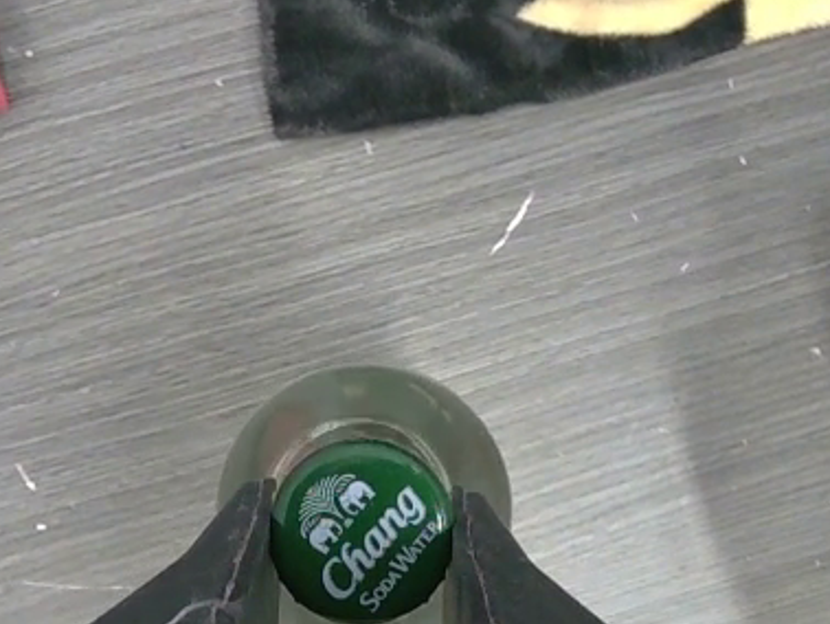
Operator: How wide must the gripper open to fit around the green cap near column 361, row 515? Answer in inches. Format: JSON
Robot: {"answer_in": 1.0}
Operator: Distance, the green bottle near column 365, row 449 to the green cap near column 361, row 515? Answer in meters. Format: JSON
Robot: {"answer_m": 0.009}
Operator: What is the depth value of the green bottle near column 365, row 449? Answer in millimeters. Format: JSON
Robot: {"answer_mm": 124}
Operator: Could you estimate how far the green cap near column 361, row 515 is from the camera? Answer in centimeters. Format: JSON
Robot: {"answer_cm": 12.2}
